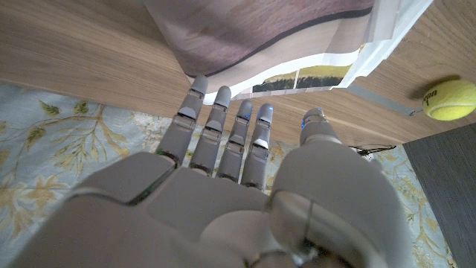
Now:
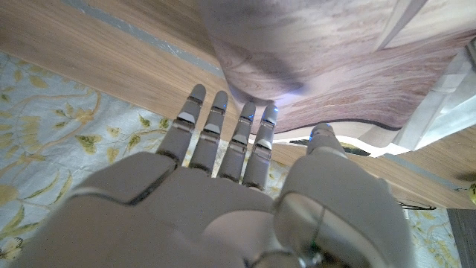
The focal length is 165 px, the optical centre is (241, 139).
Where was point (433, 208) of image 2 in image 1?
[394, 146]
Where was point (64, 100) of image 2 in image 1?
out of view
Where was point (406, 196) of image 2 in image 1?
[370, 139]
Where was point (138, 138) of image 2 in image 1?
[42, 131]
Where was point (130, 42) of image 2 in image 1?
out of view
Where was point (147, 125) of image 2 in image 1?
[55, 113]
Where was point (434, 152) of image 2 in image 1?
[387, 65]
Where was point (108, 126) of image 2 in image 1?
out of view
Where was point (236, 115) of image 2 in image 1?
[163, 68]
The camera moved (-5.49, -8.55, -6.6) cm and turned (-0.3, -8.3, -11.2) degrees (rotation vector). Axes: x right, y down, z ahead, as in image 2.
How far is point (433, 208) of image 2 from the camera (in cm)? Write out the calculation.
Same point in image 1: (394, 146)
Lens distortion: small, but non-square pixels can throw off triangulation
Estimated depth ≈ 58.2 cm
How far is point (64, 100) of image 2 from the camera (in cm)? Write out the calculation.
Same point in image 1: out of view, so can't triangulate
Estimated depth ≈ 41.9 cm
